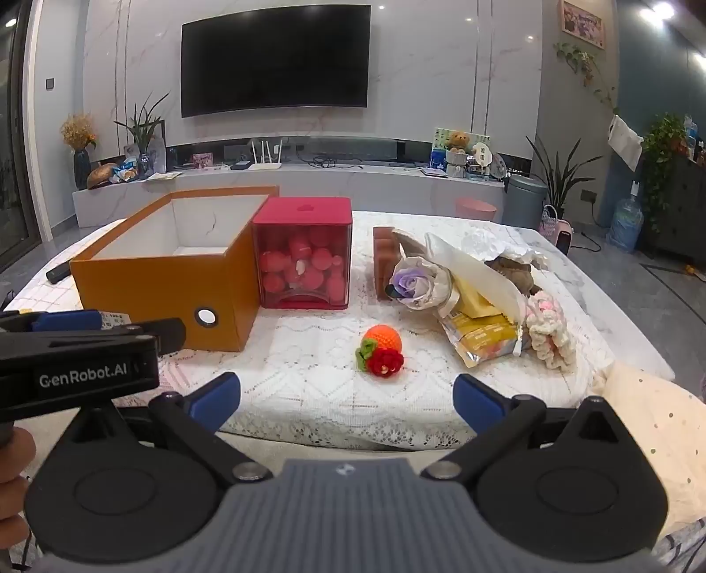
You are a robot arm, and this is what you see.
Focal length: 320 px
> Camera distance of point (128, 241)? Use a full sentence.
The distance between the lens and point (128, 241) is 41.4 centimeters.
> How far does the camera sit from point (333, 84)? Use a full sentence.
From where the picture was taken, point (333, 84) is about 165.8 centimeters away.
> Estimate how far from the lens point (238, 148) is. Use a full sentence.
The estimated depth of point (238, 148) from the camera is 195.7 centimeters.
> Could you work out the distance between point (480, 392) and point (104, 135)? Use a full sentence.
The direct distance between point (480, 392) and point (104, 135) works out to 292.0 centimeters.
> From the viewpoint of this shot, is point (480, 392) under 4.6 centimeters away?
nope
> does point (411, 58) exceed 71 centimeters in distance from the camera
yep
